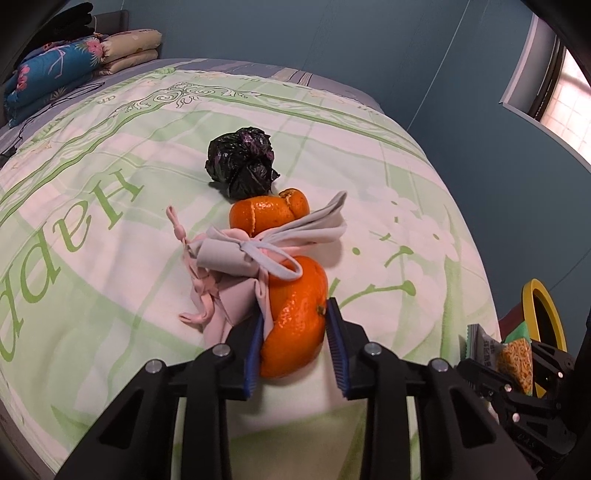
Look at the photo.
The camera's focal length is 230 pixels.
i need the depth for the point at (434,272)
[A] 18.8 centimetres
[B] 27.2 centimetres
[A] 18.8 centimetres
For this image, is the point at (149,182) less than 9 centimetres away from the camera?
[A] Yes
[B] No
[B] No
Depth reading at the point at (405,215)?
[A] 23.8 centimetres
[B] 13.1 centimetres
[A] 23.8 centimetres
